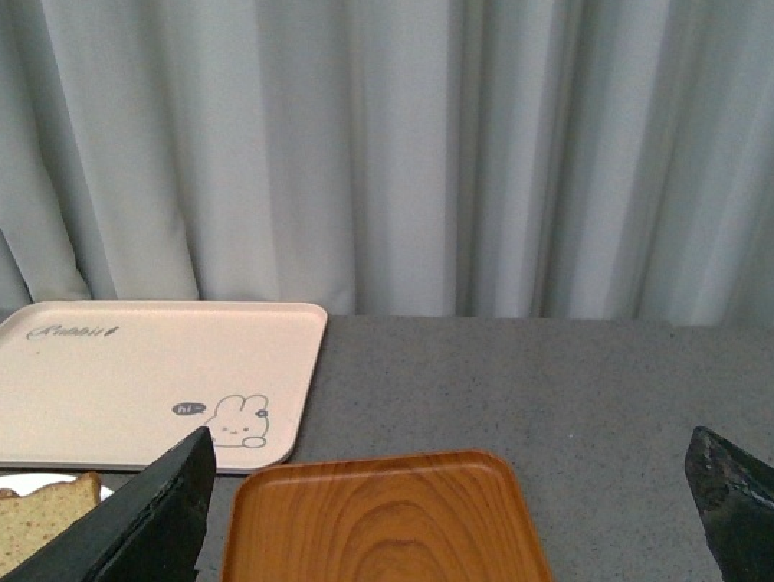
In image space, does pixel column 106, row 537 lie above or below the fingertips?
In the 2D image, pixel column 106, row 537 is below the fingertips.
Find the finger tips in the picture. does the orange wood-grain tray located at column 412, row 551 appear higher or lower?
The orange wood-grain tray located at column 412, row 551 is lower in the picture.
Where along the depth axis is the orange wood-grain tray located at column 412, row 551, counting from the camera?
Around 400 millimeters.
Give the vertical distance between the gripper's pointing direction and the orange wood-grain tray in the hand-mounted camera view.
Moving 275 millimeters down aligns it.
